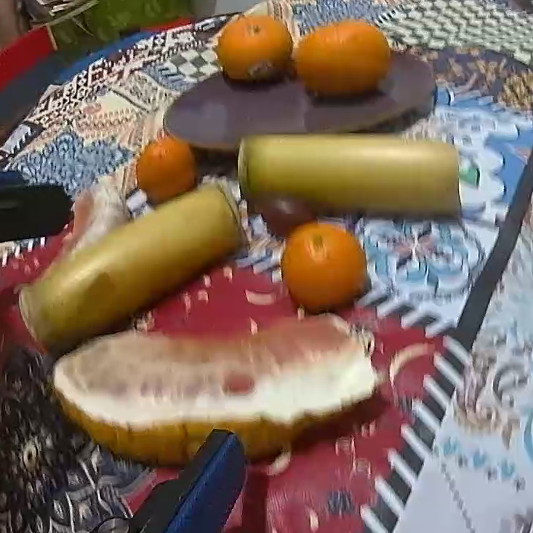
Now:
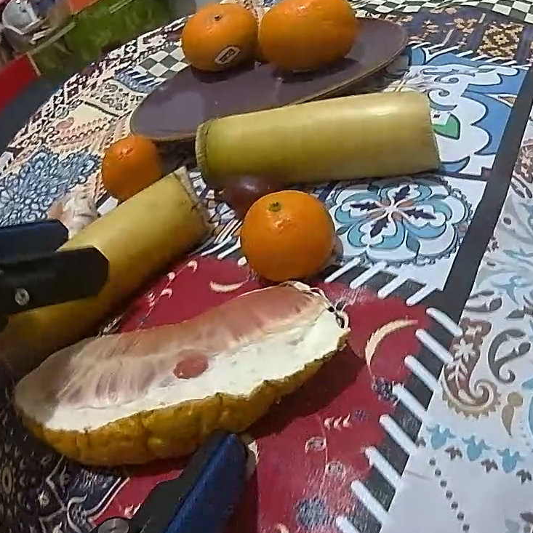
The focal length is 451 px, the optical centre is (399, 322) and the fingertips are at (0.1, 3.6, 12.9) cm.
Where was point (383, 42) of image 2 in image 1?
[413, 81]
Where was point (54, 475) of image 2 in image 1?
[85, 456]
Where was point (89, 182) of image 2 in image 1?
[117, 174]
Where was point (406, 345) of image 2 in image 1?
[424, 368]
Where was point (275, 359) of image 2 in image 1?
[314, 391]
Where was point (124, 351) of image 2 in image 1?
[171, 357]
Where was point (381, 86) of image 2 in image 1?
[408, 123]
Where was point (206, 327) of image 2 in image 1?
[252, 349]
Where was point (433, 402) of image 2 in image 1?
[445, 419]
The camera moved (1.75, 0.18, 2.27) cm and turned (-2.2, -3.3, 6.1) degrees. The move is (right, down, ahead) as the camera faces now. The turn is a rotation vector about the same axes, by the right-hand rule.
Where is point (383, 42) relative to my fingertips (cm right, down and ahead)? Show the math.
Match in image 1: (413, 81)
Lens distortion: large, but it has little effect on this depth
Corrected for the turn = (413, 81) rotated by (2.2, 3.3, -6.1) degrees = (412, 56)
Parallax in x = 412 - 383 = 29 px
Pixels from centre = 412 - 399 = 13 px
Depth = (focal length * move right - pixels from centre * move ahead) / parallax = (451 * 1.75 - 13 * 2.27) / 29 = (789.25 - 29.51) / 29 = 759.74 / 29 = 26.2 cm
Right of the camera ~ -1.1 cm
Down from the camera ~ -18.9 cm
From the fingertips = (right, down, depth) - fingertips = (-1.1, -18.9, 26.2) - (0.1, 3.6, 12.9) = (-1.2, -22.5, 13.3) cm
Between the fingers? no
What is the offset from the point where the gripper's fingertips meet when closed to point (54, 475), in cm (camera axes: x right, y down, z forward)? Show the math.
Match in image 1: (85, 456)
Lens distortion: too large to triangulate
Estimated depth ~ 11.1 cm
Right of the camera ~ -11.5 cm
Down from the camera ~ 5.1 cm
From the fingertips = (right, down, depth) - fingertips = (-11.5, 5.1, 11.1) - (0.1, 3.6, 12.9) = (-11.6, 1.5, -1.8) cm
Between the fingers? no
